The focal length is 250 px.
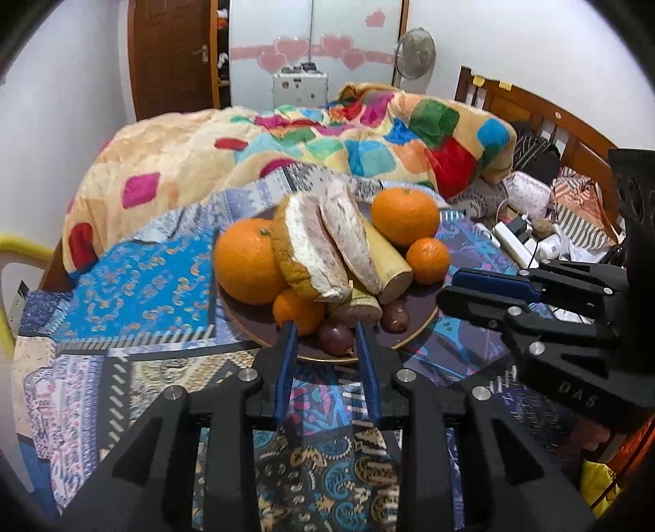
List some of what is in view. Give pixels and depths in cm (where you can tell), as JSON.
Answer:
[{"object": "brown plate", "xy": [323, 359], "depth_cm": 14.3}, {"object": "dark red fruit", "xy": [336, 337], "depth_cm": 15.0}, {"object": "power strip", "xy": [511, 245], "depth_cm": 53.6}, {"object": "colourful quilt", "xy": [327, 138], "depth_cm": 55.1}, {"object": "wooden headboard", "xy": [544, 119]}]

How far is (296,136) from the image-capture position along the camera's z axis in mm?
591

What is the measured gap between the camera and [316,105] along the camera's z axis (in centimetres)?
142.2

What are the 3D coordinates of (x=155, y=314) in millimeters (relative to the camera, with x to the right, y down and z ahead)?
(-150, 44, 178)

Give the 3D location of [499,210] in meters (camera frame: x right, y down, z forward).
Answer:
(0.538, -0.168, 0.650)

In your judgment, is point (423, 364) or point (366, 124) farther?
point (366, 124)

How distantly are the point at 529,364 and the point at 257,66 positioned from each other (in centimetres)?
209.0

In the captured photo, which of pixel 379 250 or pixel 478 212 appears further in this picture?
pixel 478 212

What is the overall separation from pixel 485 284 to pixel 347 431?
123 mm

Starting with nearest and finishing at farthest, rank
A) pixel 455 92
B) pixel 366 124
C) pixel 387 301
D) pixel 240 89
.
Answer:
pixel 387 301
pixel 366 124
pixel 455 92
pixel 240 89

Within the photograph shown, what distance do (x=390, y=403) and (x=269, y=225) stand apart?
5.23 inches

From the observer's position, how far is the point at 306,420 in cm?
13.4

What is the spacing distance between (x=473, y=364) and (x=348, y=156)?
475 mm

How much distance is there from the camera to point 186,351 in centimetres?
16.1

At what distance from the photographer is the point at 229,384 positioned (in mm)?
71

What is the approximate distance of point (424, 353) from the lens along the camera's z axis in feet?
0.550

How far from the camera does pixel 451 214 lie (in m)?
0.300

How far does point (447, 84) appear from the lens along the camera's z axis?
1290mm
